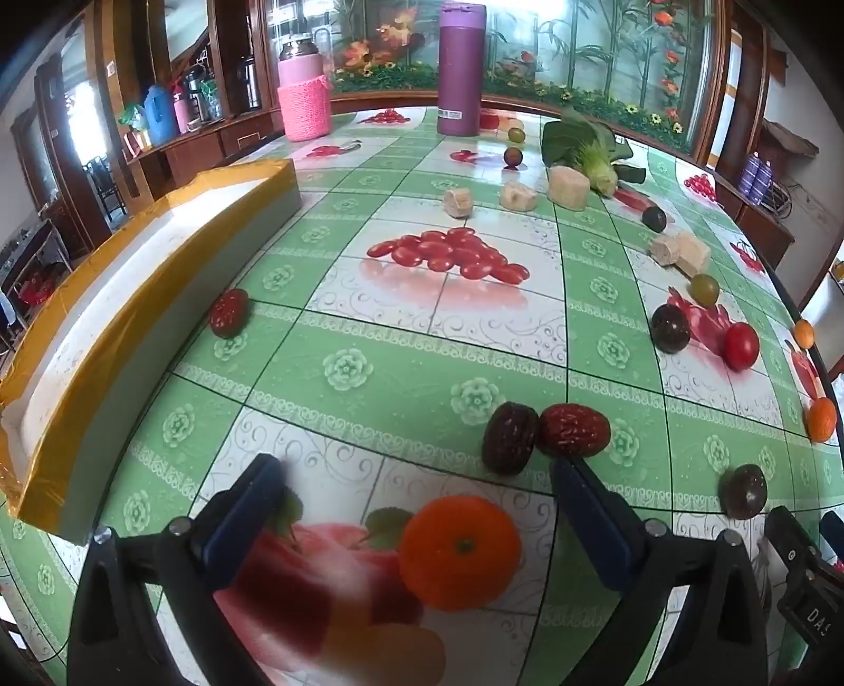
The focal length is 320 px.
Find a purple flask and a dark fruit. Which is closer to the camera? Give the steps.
Purple flask: at (452, 108), depth ≈ 34.2 cm
Dark fruit: at (514, 425), depth ≈ 10.6 cm
Compare the depths: 10.6 < 34.2
Answer: dark fruit
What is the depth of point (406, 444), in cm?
11.9
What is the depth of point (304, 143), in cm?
38.2
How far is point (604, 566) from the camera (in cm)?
6.3
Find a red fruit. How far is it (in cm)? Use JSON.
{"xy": [227, 317], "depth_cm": 14.3}
